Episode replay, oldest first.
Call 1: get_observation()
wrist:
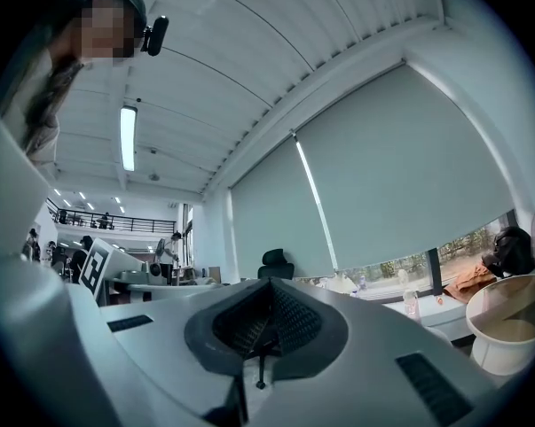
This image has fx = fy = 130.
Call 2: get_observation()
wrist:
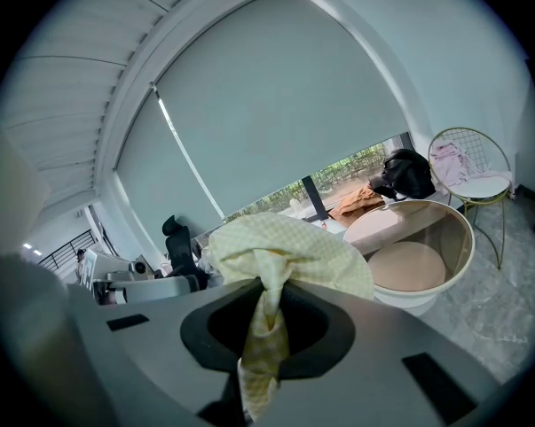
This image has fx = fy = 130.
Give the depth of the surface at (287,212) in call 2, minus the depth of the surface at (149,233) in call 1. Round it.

-3.2 metres

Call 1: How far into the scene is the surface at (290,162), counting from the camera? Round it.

1.7 metres

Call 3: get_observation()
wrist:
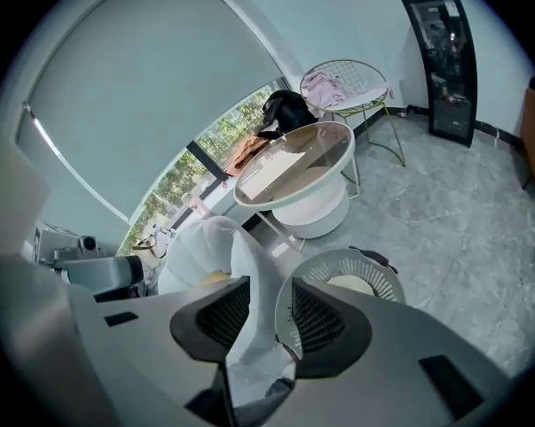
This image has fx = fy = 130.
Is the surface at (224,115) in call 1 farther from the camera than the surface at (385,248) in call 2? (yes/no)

yes

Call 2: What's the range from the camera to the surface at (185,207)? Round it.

1.4 metres

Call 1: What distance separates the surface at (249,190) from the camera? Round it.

2.3 metres

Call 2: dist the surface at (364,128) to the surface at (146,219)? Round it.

2.8 metres

